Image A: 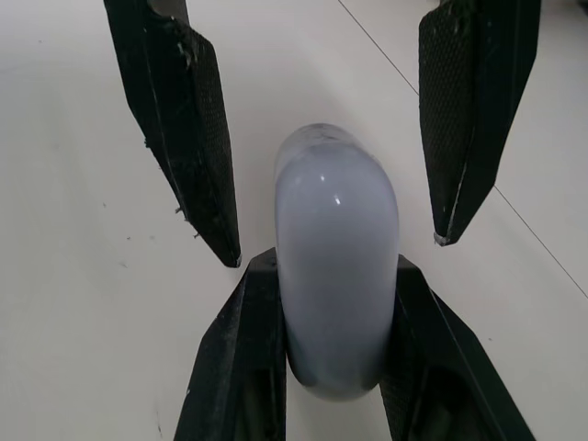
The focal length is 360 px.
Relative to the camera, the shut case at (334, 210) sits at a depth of 5.9 centimetres.
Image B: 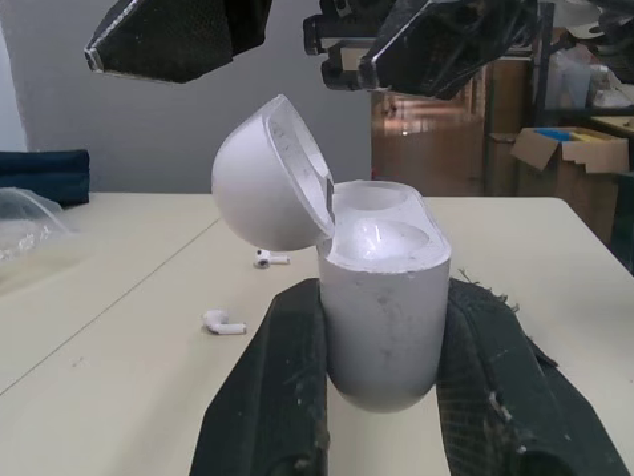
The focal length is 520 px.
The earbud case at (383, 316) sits 7.5 centimetres from the camera.
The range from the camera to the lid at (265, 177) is 7.4 centimetres.
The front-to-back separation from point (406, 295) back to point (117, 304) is 33.0 centimetres.
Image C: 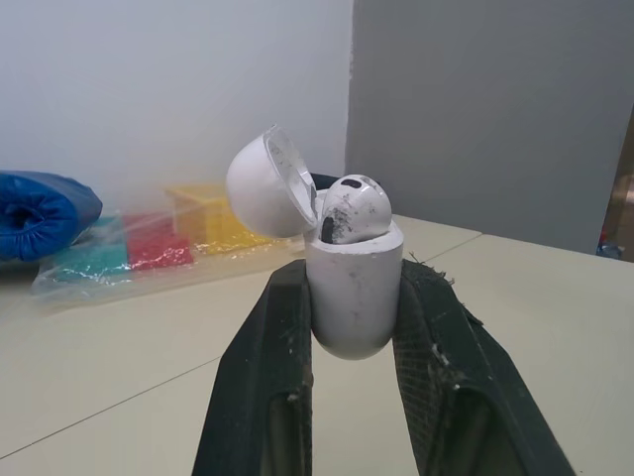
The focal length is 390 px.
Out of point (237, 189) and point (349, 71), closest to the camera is point (237, 189).
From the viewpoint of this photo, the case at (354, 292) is 7.4 centimetres away.
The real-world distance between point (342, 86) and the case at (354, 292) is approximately 93.1 centimetres.
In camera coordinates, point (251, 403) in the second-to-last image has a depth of 6.4 centimetres.
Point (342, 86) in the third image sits 92.4 centimetres from the camera.
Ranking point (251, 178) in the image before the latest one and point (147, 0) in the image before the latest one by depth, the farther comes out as point (147, 0) in the image before the latest one.
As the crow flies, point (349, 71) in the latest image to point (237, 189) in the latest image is 95.1 centimetres.
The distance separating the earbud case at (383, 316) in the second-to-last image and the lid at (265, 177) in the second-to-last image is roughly 2.6 centimetres.
